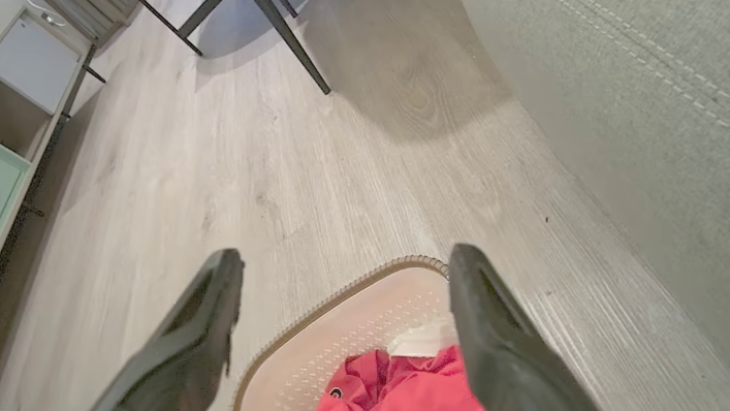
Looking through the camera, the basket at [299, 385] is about 59 centimetres away.
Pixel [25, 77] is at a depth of 207 centimetres.
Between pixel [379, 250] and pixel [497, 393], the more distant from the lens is pixel [379, 250].
